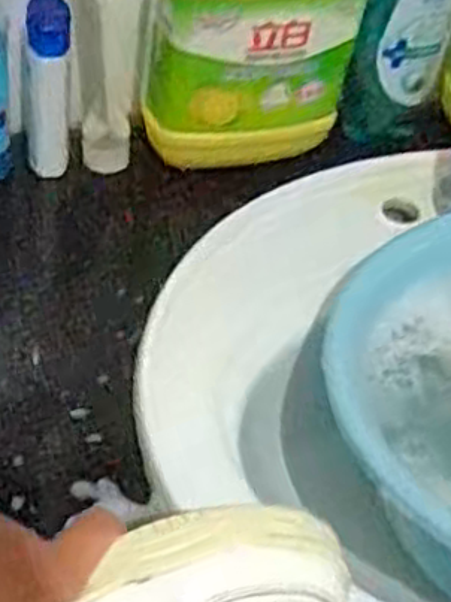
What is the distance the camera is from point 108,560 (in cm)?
41.4

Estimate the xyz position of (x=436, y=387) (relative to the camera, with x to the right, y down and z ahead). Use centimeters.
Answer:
(13.1, 5.5, 61.6)

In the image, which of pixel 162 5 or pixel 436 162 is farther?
pixel 436 162

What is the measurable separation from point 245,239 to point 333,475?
17.4 centimetres

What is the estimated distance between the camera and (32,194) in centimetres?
71.5

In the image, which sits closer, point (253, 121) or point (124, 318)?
point (124, 318)

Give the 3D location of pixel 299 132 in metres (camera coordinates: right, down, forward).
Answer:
(0.054, -0.125, 0.738)

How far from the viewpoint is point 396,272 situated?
66.6 cm

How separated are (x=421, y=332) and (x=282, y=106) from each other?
19.1 centimetres

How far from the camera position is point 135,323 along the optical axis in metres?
0.64

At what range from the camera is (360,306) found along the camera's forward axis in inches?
25.55

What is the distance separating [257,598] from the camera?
1.351ft

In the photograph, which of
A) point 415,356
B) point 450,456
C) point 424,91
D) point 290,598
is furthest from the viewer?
point 424,91

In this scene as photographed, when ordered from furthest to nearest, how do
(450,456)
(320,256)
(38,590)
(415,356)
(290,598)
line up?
(320,256) → (415,356) → (450,456) → (290,598) → (38,590)

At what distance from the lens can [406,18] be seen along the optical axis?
71.3 centimetres

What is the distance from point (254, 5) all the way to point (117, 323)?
224mm

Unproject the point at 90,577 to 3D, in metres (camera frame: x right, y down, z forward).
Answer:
(-0.058, 0.120, 0.408)

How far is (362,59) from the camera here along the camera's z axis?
0.77m

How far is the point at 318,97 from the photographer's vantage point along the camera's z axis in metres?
0.71

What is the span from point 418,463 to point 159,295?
0.20m

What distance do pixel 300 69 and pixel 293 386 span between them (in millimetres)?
219

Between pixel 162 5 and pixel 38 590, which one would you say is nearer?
pixel 38 590

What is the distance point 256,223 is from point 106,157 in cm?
12.4
